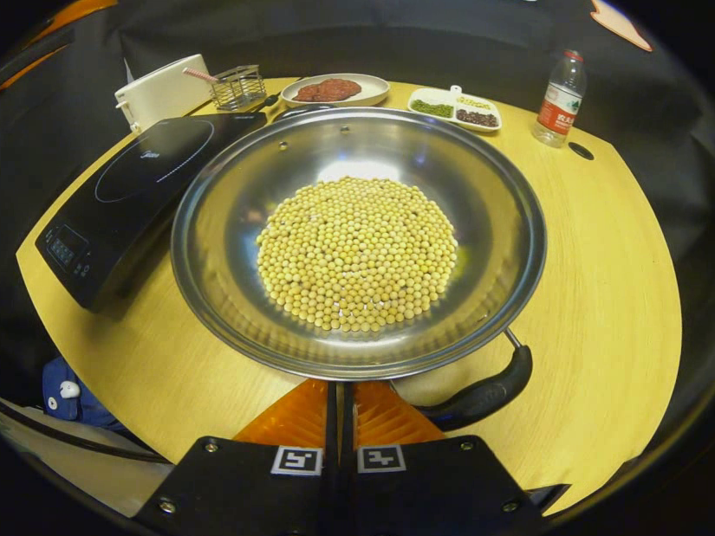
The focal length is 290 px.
Query: does the surface at x=284, y=225 sit further than 7 inches away from the lens
Return a boolean.
Result: True
Query: What's farther from the viewpoint: the surface at x=267, y=280 or the surface at x=263, y=432?
Result: surface at x=267, y=280
Query: What distance separates the surface at x=284, y=225 from the surface at x=125, y=226, in inches?
Result: 7
Query: Is it the case that the surface at x=163, y=240 lies farther from the camera than the surface at x=250, y=384? Return a boolean.
Result: True
Query: How far from the camera would you say the surface at x=134, y=271 is, in inches?
Result: 9
Query: Say the depth of the surface at x=125, y=226. Use inches.
Result: 8
Query: Between the surface at x=250, y=384 and the surface at x=134, y=271, how far is it, in inches?
Result: 8
